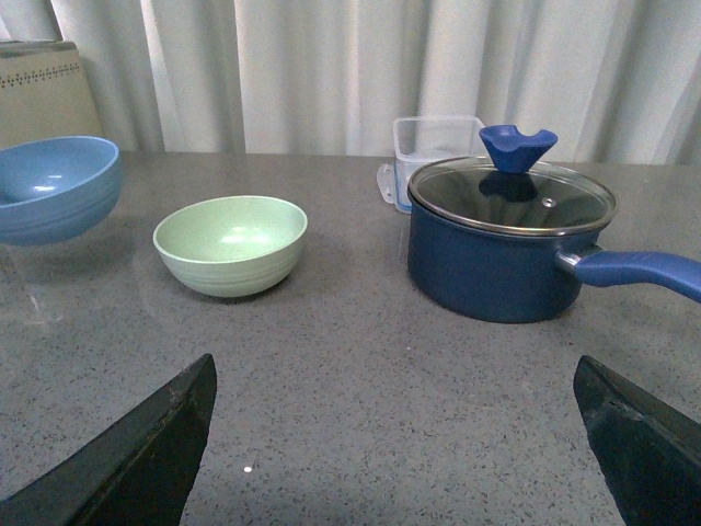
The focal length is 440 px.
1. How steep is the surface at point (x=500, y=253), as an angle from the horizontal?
86 degrees
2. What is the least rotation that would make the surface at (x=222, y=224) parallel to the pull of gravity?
22 degrees
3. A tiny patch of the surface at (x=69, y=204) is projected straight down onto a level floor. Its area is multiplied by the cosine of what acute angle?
80 degrees
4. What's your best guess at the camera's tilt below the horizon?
30 degrees
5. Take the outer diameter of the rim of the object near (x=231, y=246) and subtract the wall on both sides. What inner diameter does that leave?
5.0 inches
